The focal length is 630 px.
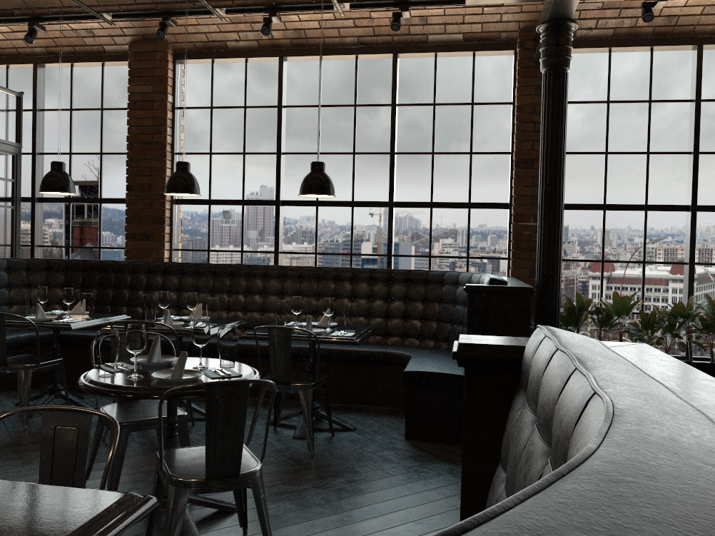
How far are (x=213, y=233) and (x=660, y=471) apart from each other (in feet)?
22.3

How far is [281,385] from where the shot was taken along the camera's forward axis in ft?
14.0

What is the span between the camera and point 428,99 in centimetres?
658

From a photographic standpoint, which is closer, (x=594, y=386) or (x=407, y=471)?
(x=594, y=386)

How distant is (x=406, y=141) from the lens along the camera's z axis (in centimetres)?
663

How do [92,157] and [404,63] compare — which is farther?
[92,157]

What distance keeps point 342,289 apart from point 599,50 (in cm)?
348

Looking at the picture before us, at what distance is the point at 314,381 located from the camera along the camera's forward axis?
4.38 m

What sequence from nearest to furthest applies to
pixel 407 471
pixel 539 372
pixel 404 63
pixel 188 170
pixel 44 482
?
1. pixel 539 372
2. pixel 44 482
3. pixel 407 471
4. pixel 188 170
5. pixel 404 63

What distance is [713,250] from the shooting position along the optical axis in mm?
6135

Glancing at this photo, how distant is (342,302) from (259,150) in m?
2.01

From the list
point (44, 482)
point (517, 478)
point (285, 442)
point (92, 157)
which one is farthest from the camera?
point (92, 157)

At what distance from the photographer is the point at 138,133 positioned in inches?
273

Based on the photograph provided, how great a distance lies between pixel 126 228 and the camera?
22.9 feet

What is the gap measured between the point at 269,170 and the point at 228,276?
1298 mm

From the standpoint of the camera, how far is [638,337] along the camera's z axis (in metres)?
5.94

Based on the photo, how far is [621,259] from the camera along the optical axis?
6.28 metres

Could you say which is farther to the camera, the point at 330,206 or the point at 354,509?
the point at 330,206

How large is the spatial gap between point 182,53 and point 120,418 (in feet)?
15.9

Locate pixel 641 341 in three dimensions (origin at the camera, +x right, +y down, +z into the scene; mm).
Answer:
(2510, 650, 5601)

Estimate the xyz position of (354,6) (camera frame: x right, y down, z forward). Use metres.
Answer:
(-0.03, -2.25, 5.44)

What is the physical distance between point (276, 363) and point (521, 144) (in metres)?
3.48

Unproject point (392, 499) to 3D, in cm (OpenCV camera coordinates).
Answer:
(19, 128, 349)
